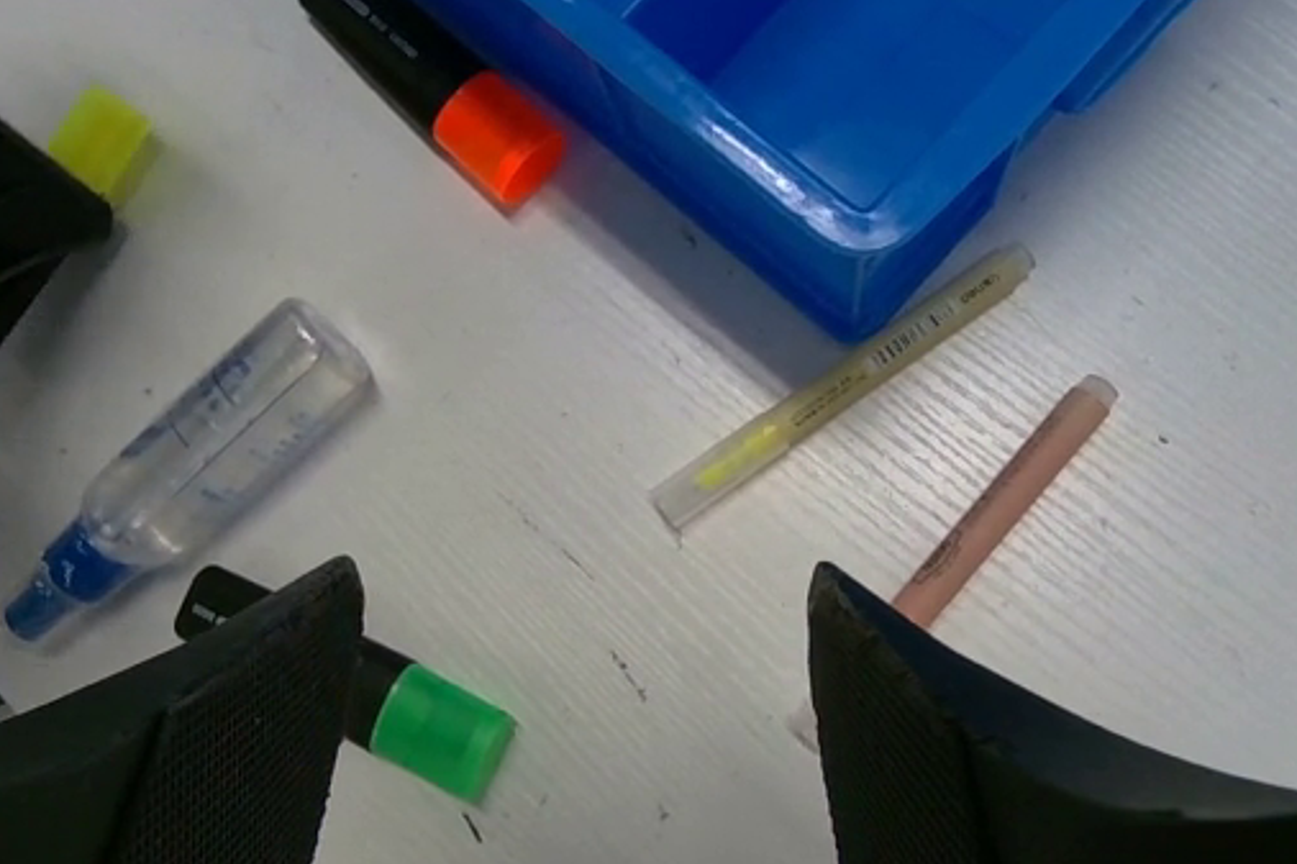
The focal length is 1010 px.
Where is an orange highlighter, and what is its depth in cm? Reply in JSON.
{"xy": [426, 73], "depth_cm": 29.8}
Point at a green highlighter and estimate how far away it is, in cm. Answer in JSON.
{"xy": [408, 716], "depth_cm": 26.9}
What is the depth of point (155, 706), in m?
0.090
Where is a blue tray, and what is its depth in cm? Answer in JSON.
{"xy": [818, 37], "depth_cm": 28.5}
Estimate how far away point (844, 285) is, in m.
0.235
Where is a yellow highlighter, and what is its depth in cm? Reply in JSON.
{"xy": [729, 465], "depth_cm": 27.2}
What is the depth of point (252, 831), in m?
0.106
